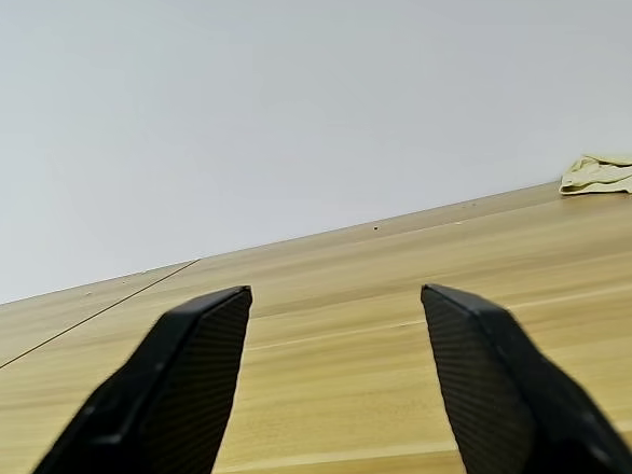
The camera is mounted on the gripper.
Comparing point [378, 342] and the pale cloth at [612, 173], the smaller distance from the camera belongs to point [378, 342].
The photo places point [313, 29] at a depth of 0.520 meters.
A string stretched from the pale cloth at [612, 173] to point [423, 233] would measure 0.294 meters.
